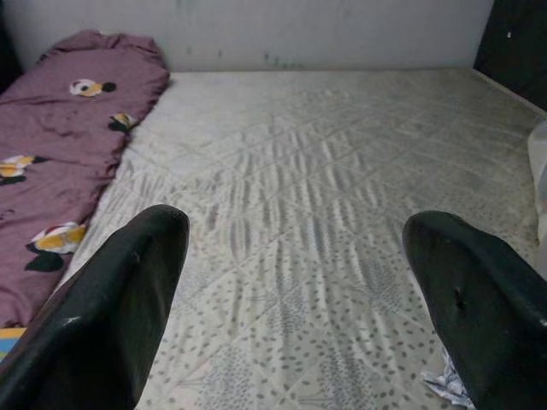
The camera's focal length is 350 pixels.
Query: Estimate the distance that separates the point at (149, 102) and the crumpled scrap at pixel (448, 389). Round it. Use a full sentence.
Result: A string stretched from the point at (149, 102) to the crumpled scrap at pixel (448, 389) would measure 103 centimetres.
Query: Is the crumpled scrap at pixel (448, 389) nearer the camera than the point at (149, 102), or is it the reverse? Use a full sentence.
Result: In the comparison between the crumpled scrap at pixel (448, 389) and the point at (149, 102), the closer to the camera is the crumpled scrap at pixel (448, 389).
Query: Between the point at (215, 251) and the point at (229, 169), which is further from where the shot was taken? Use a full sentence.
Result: Comparing how far the point at (229, 169) and the point at (215, 251) are from the camera, the farther is the point at (229, 169).
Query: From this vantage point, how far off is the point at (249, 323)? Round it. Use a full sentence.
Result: The range from the camera to the point at (249, 323) is 48 centimetres.
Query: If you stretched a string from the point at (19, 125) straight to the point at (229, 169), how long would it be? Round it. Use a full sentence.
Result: The distance from the point at (19, 125) to the point at (229, 169) is 61 centimetres.
